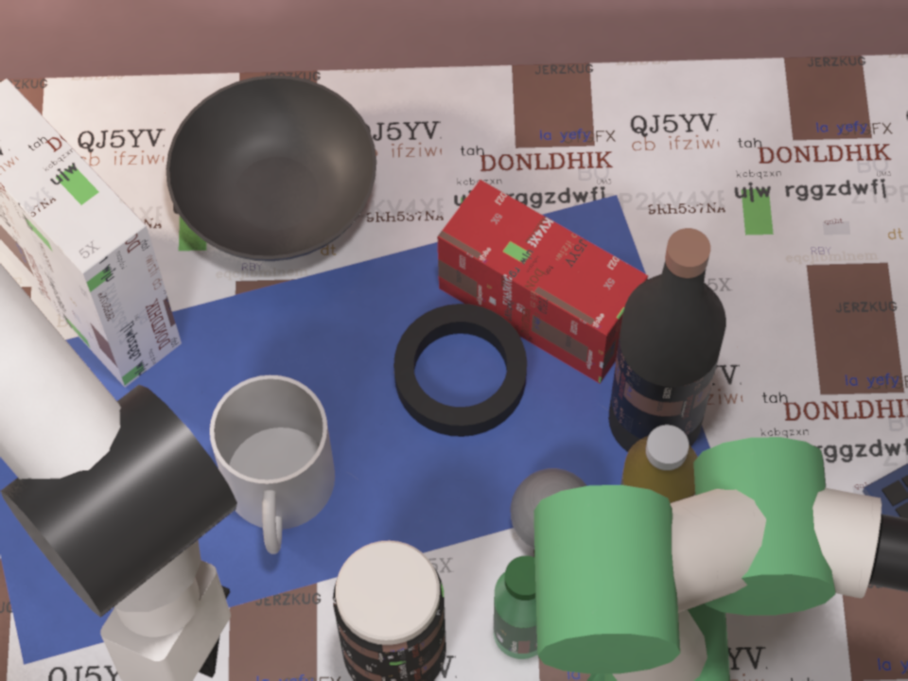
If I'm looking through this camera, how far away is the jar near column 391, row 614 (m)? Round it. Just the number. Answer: 1.5
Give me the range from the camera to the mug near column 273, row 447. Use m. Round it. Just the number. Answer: 1.7
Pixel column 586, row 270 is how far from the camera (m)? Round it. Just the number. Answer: 1.7
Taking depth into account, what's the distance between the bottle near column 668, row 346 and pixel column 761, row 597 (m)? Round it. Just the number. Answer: 0.2
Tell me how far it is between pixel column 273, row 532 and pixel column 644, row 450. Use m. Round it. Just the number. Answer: 0.3
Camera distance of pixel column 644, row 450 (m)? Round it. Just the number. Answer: 1.6
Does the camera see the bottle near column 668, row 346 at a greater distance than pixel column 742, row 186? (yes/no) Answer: no
